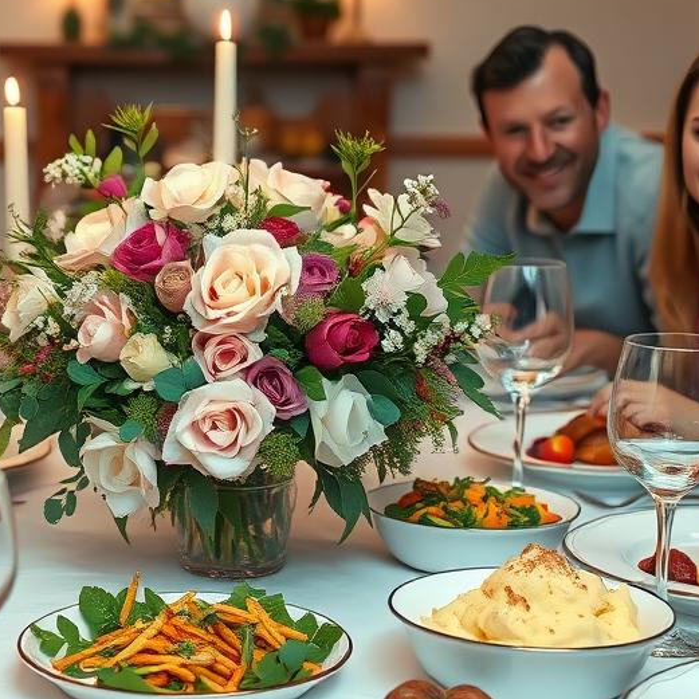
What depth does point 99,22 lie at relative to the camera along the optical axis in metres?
6.13

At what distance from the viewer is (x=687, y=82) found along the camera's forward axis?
249 cm

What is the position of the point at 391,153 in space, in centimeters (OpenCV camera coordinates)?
(17, -81, 637)

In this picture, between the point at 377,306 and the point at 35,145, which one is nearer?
the point at 377,306

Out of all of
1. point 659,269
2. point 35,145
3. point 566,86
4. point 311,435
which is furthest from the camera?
point 35,145

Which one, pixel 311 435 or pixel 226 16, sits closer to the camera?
pixel 311 435

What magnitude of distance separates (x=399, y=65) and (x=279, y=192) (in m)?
5.00

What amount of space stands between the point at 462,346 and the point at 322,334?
7.1 inches

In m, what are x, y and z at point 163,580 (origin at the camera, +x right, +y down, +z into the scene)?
(-0.17, 0.21, 1.40)

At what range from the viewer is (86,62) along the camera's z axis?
6.00m

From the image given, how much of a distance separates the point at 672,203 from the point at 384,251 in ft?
4.27

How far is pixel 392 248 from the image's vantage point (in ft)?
4.50

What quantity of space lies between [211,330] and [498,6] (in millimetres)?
5262

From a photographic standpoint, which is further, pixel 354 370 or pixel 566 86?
pixel 566 86

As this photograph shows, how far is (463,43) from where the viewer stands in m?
6.29

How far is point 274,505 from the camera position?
4.61 ft

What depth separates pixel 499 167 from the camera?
3.35m

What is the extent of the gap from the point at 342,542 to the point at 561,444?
0.42 m

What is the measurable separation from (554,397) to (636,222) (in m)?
0.99

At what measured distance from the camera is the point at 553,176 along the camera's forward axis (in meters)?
3.21

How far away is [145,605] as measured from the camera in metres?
1.17

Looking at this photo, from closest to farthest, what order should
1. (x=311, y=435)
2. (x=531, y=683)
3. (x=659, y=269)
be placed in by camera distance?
(x=531, y=683) < (x=311, y=435) < (x=659, y=269)

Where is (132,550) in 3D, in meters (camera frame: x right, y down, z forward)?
(-0.21, 0.20, 1.49)
